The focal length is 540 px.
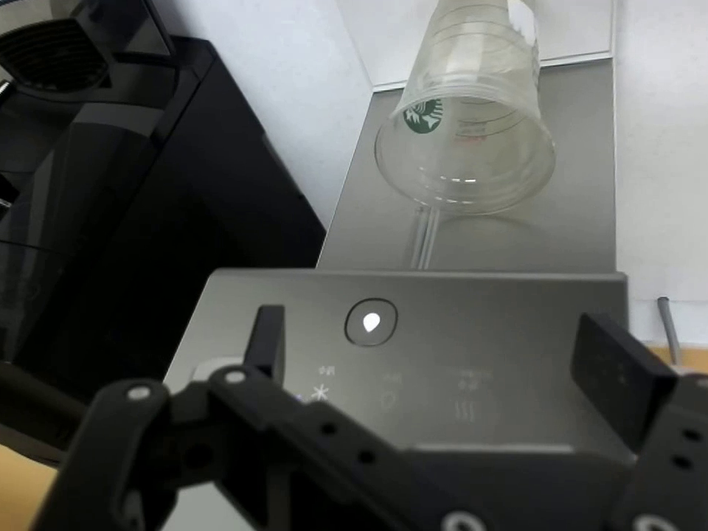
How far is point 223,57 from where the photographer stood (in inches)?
19.44

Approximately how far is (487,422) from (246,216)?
0.393 meters

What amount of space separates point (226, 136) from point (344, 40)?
138 millimetres

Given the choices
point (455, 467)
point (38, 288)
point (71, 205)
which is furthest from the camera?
point (71, 205)

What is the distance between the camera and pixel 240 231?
1.715ft

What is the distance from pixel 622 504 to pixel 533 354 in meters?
0.120

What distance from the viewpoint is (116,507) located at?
0.078m

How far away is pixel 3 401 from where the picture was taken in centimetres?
35.9

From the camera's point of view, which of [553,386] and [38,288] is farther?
[38,288]

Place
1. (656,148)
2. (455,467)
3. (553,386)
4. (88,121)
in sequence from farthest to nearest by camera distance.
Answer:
(656,148) → (88,121) → (553,386) → (455,467)

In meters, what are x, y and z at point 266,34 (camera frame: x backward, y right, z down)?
(-0.464, -0.075, -0.199)

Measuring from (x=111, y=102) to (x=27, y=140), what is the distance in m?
0.101

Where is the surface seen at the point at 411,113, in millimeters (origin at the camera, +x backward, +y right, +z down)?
(-313, 33, -87)

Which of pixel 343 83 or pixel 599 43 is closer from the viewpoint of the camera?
pixel 599 43

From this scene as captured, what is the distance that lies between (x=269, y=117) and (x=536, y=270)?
1.119 ft

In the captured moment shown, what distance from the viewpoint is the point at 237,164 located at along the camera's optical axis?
51.8 cm

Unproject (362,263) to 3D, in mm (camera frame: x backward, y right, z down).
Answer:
(-352, 5, -1)

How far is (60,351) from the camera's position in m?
0.340

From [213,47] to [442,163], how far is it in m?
0.264

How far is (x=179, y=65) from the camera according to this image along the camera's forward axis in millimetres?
463

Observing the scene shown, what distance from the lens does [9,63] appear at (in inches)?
19.55

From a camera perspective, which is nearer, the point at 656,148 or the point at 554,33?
the point at 554,33

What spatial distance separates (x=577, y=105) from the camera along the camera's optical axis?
0.372 m
